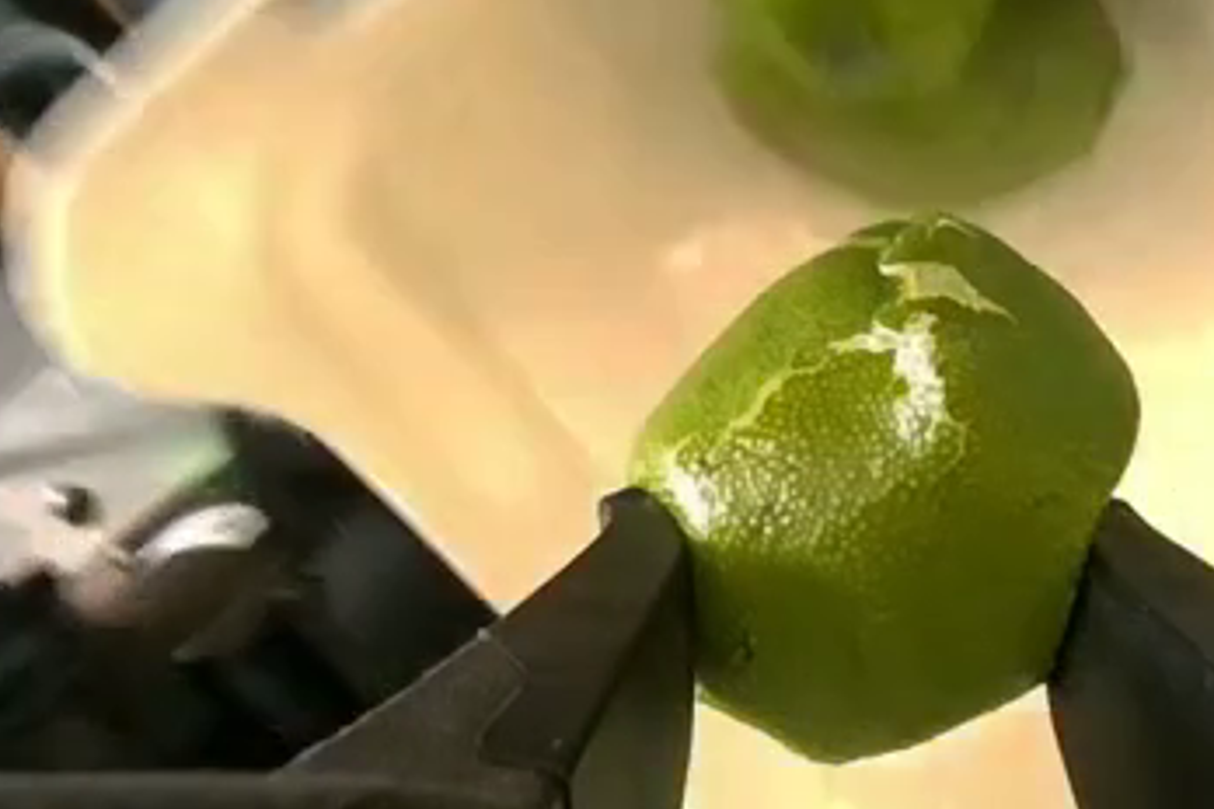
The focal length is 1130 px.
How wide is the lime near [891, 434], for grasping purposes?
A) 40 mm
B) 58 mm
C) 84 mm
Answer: A
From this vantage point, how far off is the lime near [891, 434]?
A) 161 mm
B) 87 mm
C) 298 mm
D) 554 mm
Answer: B
